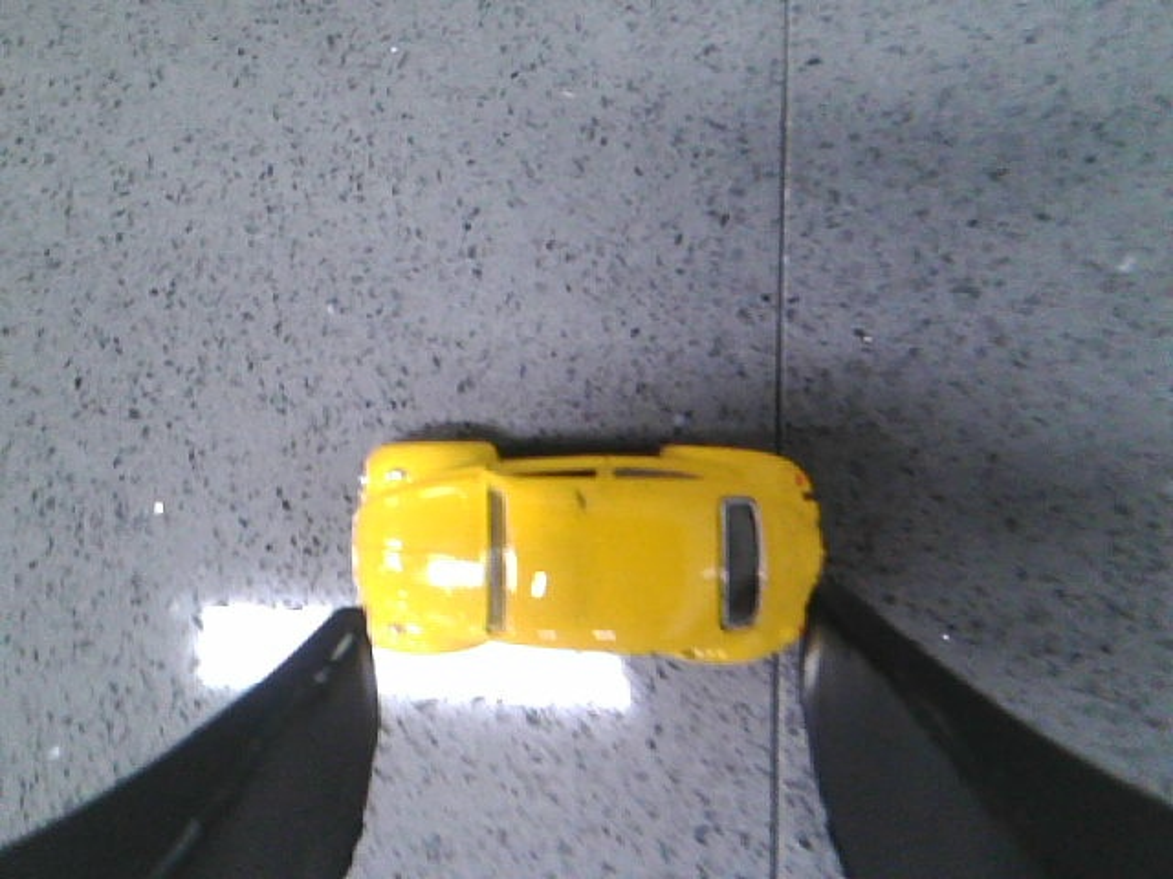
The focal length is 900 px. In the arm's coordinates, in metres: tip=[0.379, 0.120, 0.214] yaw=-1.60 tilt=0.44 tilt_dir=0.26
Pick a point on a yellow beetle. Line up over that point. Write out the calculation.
Yellow beetle: at (682, 550)
Where the gripper would land: (642, 599)
Error right in the picture: about 0.008 m
Error up in the picture: about 0.009 m
Picture right, in the arm's axes = (cos(yaw), sin(yaw)) = (cos(-1.60), sin(-1.60)) = (-0.029, -1.000)
Picture up, in the arm's axes = (-sin(yaw), cos(yaw)) = (1.000, -0.029)
Move = error right * picture right + error up * picture up = 0.008 * (-0.029, -1.000) + 0.009 * (1.000, -0.029) = (0.009, -0.008) m
Goal = tip + move = (0.379, 0.120) + (0.009, -0.008) = (0.388, 0.112) m
Length of the move = sqrt(0.009^2 + (-0.008)^2) = 0.012 m
Already lined up (within 0.02 m)? 0.012 < 0.02, so yes
